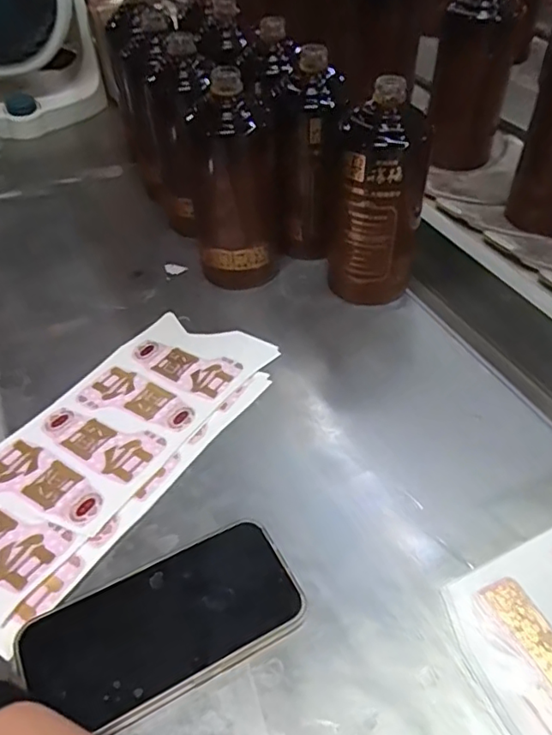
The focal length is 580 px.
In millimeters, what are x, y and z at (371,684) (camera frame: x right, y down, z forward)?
(53, 176, 322)

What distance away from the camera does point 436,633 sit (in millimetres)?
342

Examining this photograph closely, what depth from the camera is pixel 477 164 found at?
0.683 m

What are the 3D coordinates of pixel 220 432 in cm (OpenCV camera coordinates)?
(-4.3, 5.1, 45.4)

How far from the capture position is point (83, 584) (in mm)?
364

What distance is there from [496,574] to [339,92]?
417mm

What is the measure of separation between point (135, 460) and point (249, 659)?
0.162 m

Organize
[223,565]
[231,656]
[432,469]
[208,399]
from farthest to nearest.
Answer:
[208,399] → [432,469] → [223,565] → [231,656]

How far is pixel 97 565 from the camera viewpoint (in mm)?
375

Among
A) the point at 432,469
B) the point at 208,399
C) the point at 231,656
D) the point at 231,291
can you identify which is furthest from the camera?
the point at 231,291

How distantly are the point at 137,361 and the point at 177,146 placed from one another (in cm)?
23.0

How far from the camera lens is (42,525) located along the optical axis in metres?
0.384

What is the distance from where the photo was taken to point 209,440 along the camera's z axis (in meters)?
0.447

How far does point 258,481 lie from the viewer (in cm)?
41.6

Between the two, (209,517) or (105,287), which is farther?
(105,287)

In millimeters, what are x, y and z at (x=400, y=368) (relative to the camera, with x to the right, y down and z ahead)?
(110, 1, 511)

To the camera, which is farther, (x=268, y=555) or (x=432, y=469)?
(x=432, y=469)

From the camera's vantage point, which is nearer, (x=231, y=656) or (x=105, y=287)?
(x=231, y=656)

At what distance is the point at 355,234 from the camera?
20.23 inches

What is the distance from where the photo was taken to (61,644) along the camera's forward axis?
32.6cm

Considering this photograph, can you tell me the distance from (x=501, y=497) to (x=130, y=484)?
262 millimetres

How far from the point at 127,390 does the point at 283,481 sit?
0.155 meters

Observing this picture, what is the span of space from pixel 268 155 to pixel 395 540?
0.337 m
